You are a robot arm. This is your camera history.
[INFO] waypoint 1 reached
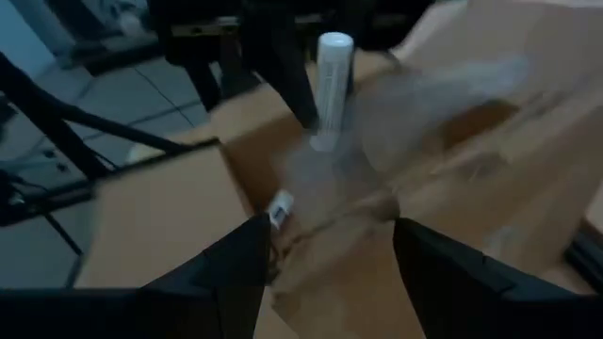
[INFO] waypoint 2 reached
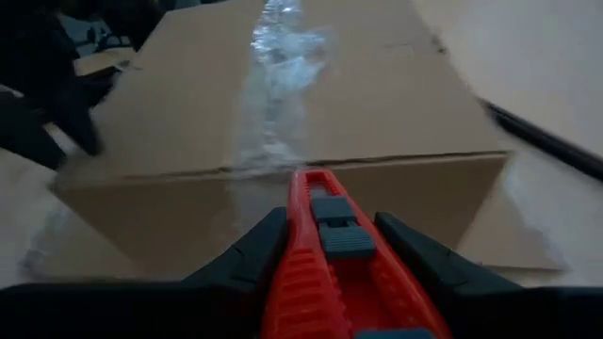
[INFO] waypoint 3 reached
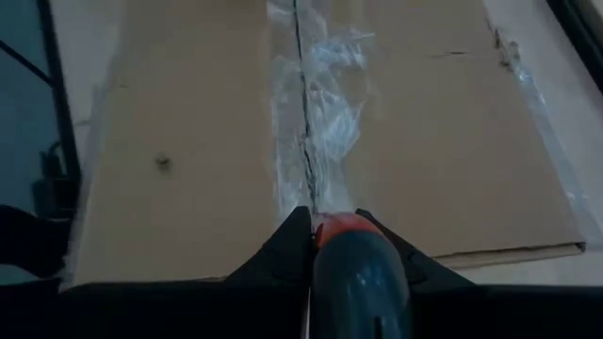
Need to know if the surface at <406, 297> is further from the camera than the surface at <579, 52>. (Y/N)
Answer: N
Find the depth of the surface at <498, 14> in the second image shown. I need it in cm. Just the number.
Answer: 74
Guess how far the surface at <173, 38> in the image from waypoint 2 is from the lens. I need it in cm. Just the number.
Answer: 31
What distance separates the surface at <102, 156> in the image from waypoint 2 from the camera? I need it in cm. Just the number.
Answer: 20
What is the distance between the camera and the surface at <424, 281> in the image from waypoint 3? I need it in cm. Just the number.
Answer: 6
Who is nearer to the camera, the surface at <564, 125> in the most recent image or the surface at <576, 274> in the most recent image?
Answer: surface at <576, 274> in the most recent image
